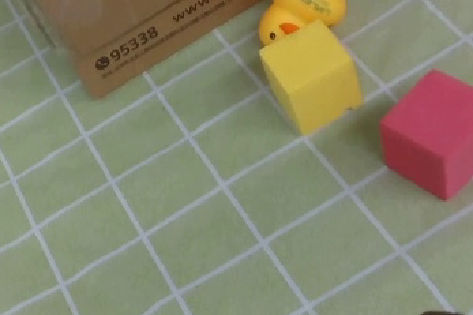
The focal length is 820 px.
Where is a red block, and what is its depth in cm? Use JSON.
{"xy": [443, 131], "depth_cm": 37.2}
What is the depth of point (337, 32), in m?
0.471
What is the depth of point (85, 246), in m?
0.443
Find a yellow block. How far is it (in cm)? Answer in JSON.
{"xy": [310, 67], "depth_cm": 41.6}
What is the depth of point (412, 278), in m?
0.379
